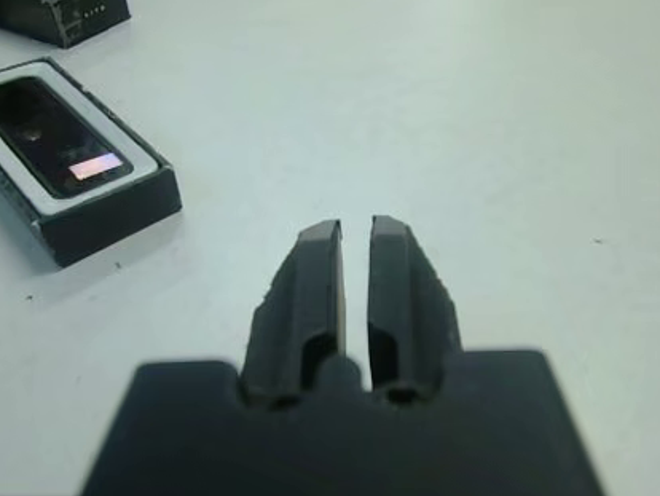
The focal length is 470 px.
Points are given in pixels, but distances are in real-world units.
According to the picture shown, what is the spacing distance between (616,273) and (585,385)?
5.9cm

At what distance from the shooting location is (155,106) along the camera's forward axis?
0.245m

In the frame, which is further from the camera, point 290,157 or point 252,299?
point 290,157

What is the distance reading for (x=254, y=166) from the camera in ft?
0.710

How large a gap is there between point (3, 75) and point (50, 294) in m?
0.117

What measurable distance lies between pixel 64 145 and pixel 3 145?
21 millimetres

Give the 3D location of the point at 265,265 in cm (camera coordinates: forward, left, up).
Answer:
(17.8, 2.4, -0.7)

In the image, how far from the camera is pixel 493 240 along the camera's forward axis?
193mm

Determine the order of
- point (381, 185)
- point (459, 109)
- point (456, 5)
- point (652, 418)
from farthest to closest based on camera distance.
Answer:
1. point (456, 5)
2. point (459, 109)
3. point (381, 185)
4. point (652, 418)

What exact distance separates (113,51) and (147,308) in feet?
0.626

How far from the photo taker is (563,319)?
0.167 m

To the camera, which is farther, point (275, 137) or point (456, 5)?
point (456, 5)

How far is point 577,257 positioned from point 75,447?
0.612 feet

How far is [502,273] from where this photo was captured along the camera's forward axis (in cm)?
18.1

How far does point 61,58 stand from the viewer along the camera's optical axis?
0.273 meters

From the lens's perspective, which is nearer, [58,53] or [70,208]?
[70,208]

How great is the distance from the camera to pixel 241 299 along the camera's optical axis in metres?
0.166

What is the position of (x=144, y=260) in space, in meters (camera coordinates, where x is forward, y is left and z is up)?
(0.176, 0.068, -0.005)

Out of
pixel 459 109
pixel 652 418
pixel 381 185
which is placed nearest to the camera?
pixel 652 418

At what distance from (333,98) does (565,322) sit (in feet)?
0.551

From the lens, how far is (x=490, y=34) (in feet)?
1.111

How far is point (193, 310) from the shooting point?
0.534 ft

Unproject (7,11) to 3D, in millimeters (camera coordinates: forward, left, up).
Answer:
(283, 188, 138)
